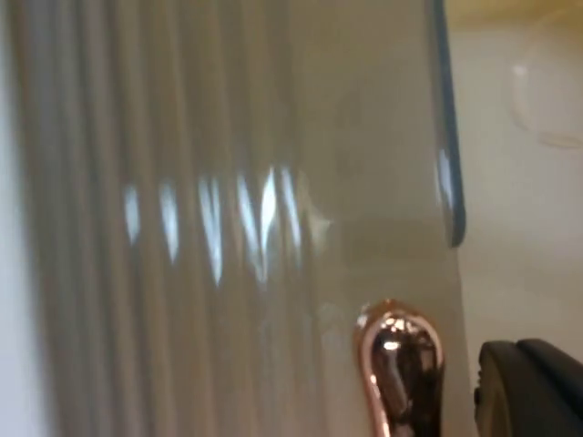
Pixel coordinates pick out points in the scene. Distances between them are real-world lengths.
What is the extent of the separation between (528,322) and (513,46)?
150 mm

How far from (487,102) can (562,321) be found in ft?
0.41

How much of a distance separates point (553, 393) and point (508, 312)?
0.23m

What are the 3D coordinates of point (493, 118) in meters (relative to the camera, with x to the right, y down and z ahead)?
(0.109, -0.060, 0.310)

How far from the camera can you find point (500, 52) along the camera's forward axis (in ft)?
1.01

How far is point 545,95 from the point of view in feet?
0.98

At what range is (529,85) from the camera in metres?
0.30

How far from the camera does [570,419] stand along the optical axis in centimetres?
8.5

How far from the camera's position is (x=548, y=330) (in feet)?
0.97

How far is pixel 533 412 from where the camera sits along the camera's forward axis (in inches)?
3.44

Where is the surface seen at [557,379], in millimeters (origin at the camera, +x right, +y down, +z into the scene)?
(46, 26, 98)

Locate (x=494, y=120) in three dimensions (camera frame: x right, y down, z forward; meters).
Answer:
(0.110, -0.059, 0.310)

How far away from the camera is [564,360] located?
0.10 metres

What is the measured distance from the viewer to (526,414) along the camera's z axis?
3.44 inches

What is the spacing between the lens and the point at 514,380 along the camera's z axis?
0.323ft
